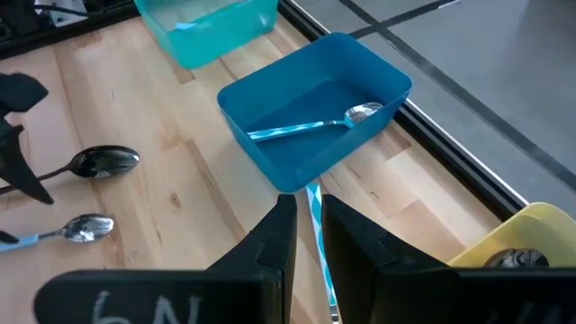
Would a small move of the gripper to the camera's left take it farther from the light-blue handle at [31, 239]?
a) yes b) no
b
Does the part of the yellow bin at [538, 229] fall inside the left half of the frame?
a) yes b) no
b
